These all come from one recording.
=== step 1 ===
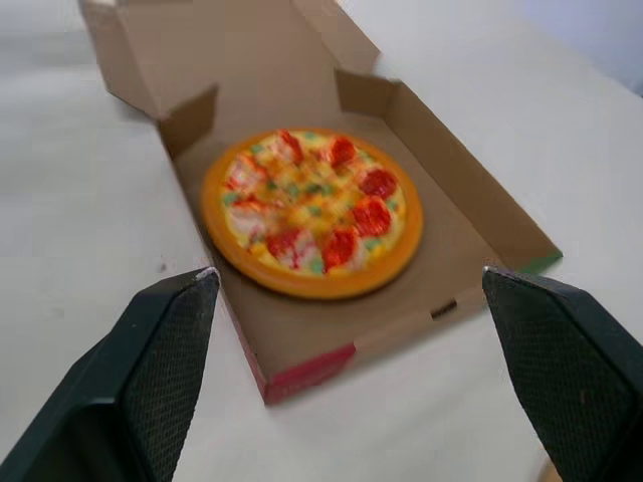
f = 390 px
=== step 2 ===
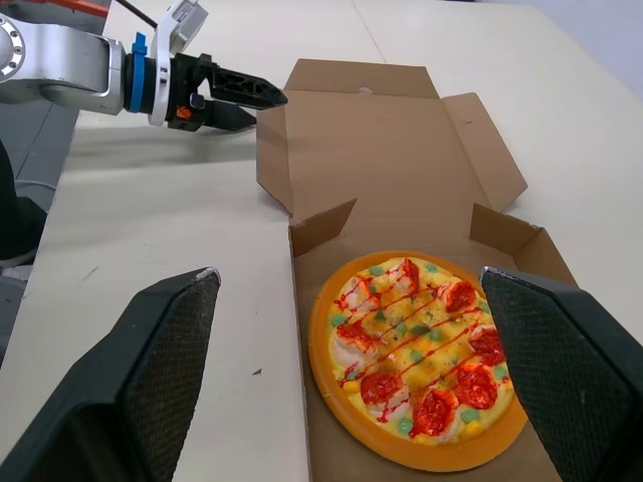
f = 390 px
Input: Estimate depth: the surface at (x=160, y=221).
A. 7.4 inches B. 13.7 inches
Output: B. 13.7 inches
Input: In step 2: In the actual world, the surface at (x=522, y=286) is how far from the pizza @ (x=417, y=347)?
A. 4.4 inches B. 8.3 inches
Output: B. 8.3 inches
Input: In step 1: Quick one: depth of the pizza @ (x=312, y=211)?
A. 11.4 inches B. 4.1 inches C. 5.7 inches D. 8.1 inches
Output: A. 11.4 inches
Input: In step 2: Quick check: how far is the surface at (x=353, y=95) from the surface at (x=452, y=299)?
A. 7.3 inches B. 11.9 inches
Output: B. 11.9 inches
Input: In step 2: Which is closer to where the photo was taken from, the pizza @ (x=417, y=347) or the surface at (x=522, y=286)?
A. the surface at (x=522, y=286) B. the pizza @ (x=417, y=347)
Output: A. the surface at (x=522, y=286)
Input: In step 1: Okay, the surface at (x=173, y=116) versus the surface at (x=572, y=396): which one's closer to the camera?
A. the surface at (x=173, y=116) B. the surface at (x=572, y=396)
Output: B. the surface at (x=572, y=396)
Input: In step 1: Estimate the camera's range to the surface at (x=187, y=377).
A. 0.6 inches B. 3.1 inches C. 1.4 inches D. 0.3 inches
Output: B. 3.1 inches
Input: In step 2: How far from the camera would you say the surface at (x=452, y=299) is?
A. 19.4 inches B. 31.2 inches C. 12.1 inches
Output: C. 12.1 inches
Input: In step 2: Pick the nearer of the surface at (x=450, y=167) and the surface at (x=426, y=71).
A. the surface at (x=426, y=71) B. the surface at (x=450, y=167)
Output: B. the surface at (x=450, y=167)
